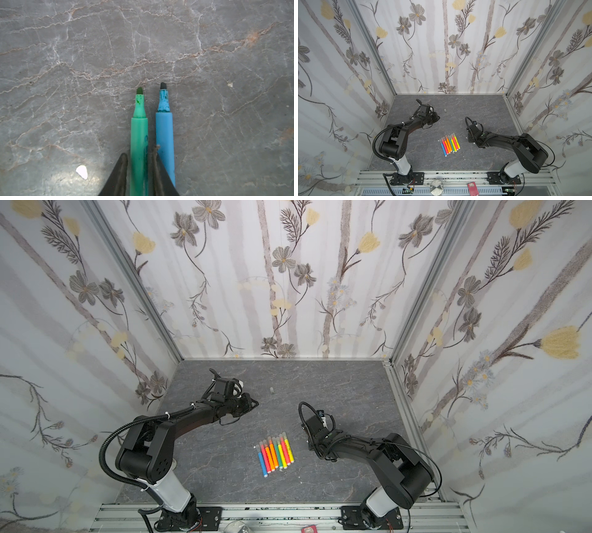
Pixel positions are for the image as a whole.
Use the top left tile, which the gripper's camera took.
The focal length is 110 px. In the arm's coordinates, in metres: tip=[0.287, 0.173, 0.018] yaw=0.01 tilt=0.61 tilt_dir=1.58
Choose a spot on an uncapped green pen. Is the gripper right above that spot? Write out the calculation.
Uncapped green pen: pixel (139, 134)
Where the gripper would land: (137, 159)
Gap right in the picture ≈ 0.001 m
Gap up in the picture ≈ 0.021 m
Picture right, in the arm's axes = (cos(yaw), sin(yaw)) = (cos(0.01), sin(0.01)) = (1.000, 0.010)
Picture up, in the arm's axes = (-sin(yaw), cos(yaw)) = (-0.010, 1.000)
Move = gap right × picture right + gap up × picture up = 0.001 × (1.000, 0.010) + 0.021 × (-0.010, 1.000) = (0.001, 0.021) m
Target = tip + move = (0.287, 0.173) + (0.001, 0.021) = (0.288, 0.194) m
Distance to move = √(0.001² + 0.021²) = 0.021 m
Lined up (within 0.02 m)? 0.021 ≥ 0.02, so no
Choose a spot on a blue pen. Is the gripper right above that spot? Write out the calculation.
Blue pen: pixel (164, 134)
Where the gripper would land: (137, 159)
Gap right in the picture ≈ 0.022 m
Gap up in the picture ≈ 0.020 m
Picture right, in the arm's axes = (cos(yaw), sin(yaw)) = (cos(0.01), sin(0.01)) = (1.000, 0.010)
Picture up, in the arm's axes = (-sin(yaw), cos(yaw)) = (-0.010, 1.000)
Move = gap right × picture right + gap up × picture up = 0.022 × (1.000, 0.010) + 0.020 × (-0.010, 1.000) = (0.022, 0.020) m
Target = tip + move = (0.287, 0.173) + (0.022, 0.020) = (0.309, 0.193) m
Distance to move = √(0.022² + 0.020²) = 0.030 m
Lined up (within 0.02 m)? 0.030 ≥ 0.02, so no
